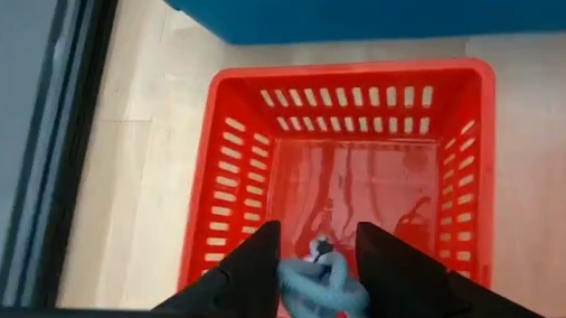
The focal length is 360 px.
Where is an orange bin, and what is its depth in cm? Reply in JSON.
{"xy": [343, 145], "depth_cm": 19.4}
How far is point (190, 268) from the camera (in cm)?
15.3
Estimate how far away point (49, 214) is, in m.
0.24
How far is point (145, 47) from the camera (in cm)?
25.8
